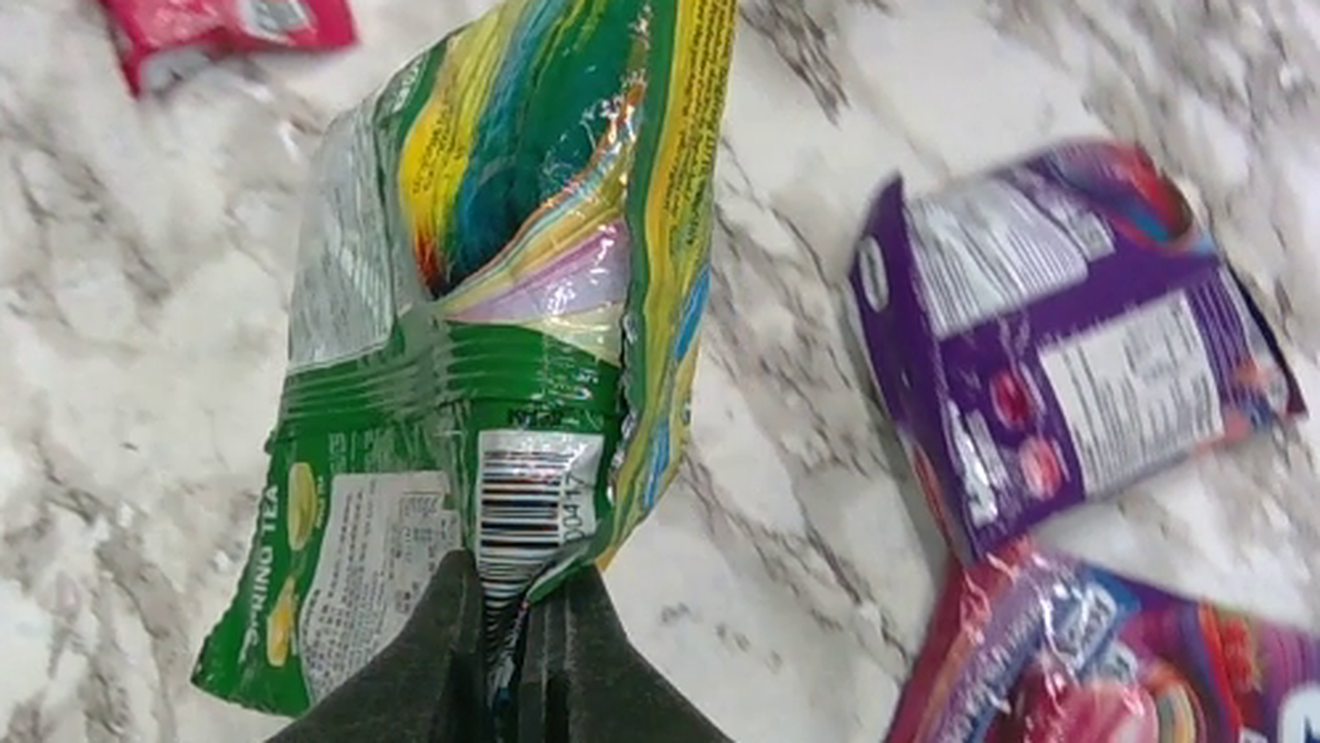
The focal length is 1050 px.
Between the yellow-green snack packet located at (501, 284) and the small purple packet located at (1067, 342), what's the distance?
Approximately 0.259 m.

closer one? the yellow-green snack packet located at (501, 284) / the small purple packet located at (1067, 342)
Going with the yellow-green snack packet.

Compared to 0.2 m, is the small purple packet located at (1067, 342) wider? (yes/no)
no

